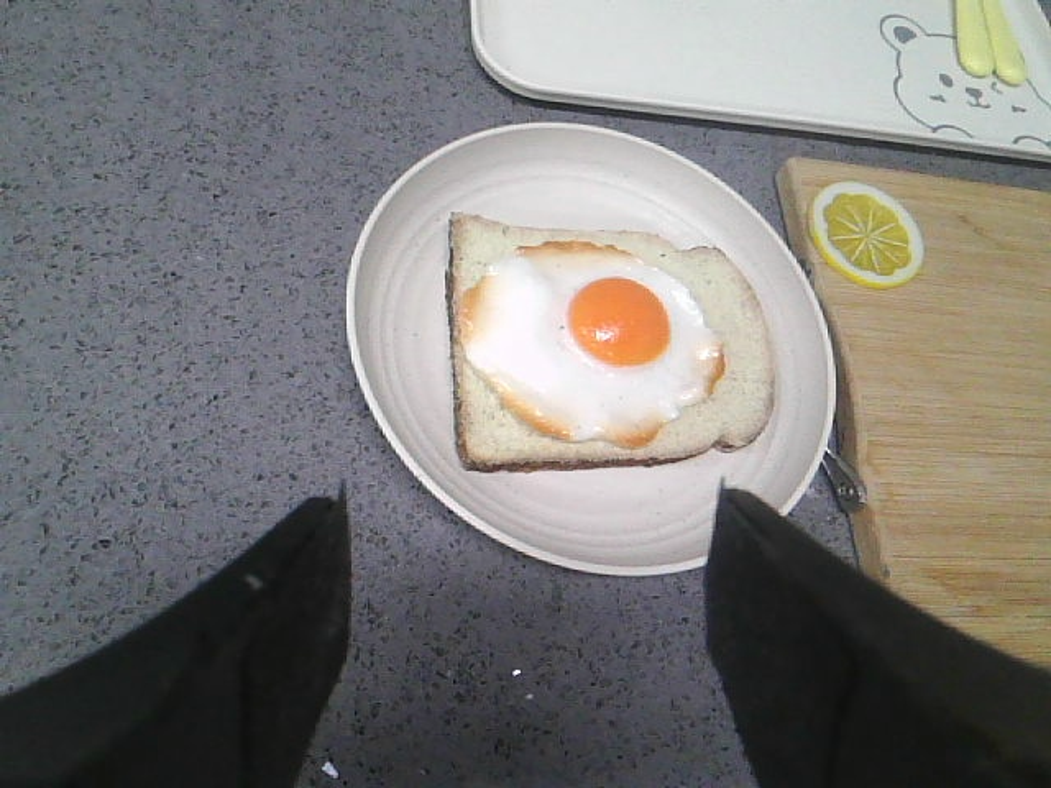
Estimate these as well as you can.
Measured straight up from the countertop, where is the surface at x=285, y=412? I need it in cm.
0.0 centimeters
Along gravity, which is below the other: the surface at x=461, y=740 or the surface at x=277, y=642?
the surface at x=461, y=740
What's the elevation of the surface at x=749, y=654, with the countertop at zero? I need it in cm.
19.1 centimeters
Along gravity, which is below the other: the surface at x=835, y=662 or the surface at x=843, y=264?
the surface at x=843, y=264
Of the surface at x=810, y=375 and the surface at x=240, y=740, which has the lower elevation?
the surface at x=810, y=375
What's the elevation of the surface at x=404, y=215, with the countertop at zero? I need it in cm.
1.7 centimeters
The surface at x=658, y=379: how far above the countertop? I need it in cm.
2.3 centimeters
